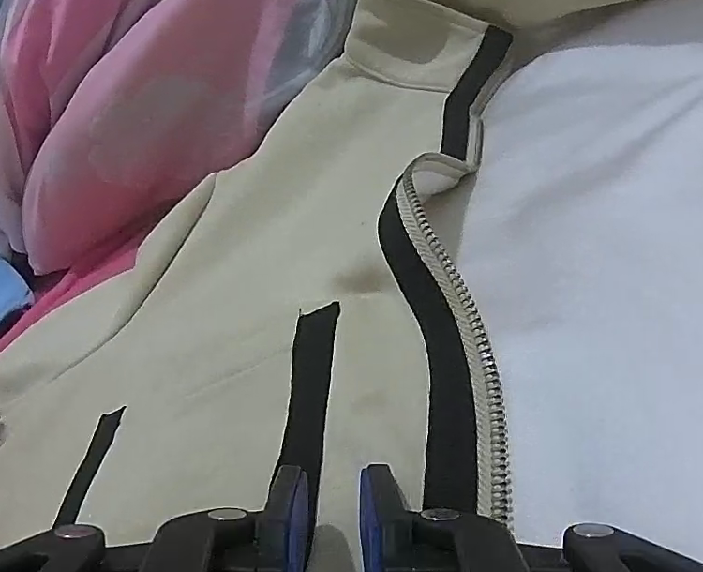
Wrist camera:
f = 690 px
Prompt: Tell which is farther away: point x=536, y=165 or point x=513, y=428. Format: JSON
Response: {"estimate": "point x=536, y=165"}

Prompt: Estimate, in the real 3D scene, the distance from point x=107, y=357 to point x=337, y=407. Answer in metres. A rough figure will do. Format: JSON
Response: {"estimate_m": 0.18}

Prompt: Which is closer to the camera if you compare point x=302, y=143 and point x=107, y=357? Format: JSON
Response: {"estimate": "point x=107, y=357"}

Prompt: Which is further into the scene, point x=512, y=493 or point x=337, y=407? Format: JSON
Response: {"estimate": "point x=337, y=407"}

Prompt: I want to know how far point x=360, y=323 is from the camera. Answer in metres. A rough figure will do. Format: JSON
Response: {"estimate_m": 0.23}

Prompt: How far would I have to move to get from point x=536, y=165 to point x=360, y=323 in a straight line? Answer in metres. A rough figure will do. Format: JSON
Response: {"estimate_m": 0.10}

